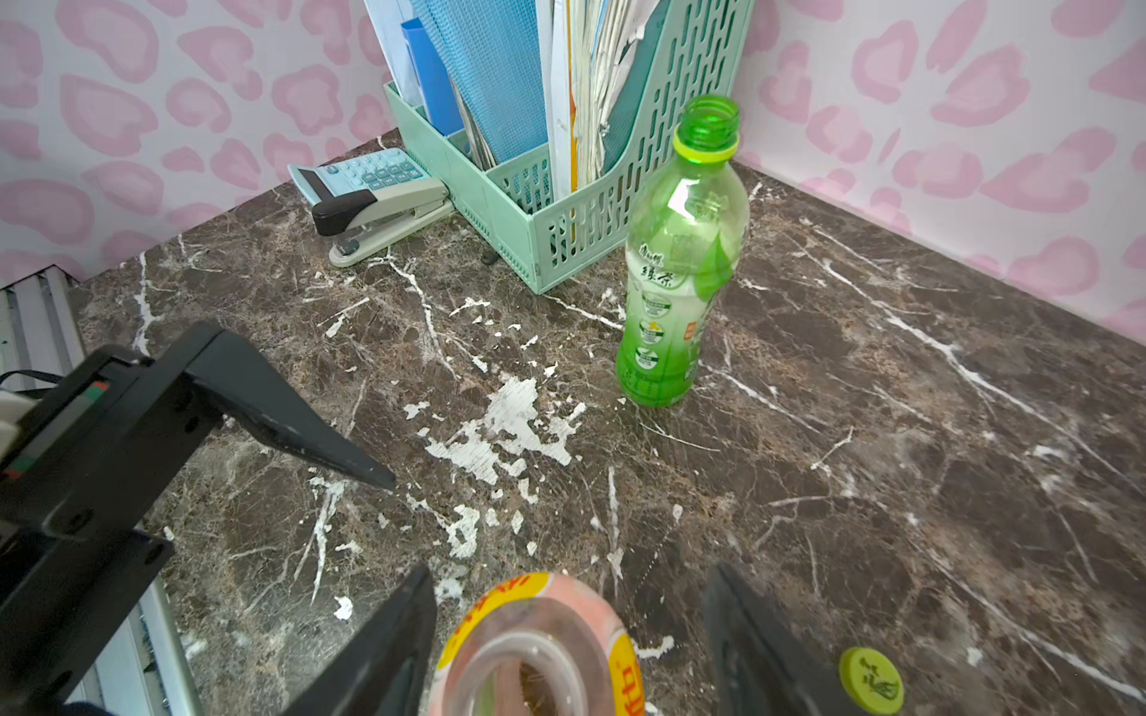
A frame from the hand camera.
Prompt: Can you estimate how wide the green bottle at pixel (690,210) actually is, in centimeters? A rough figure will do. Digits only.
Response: 6

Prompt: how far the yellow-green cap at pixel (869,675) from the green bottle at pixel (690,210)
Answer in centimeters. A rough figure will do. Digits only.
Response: 28

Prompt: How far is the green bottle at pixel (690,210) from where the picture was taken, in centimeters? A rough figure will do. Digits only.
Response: 20

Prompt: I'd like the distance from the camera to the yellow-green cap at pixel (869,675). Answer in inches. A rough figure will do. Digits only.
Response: 9

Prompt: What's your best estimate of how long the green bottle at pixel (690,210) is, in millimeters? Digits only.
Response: 208

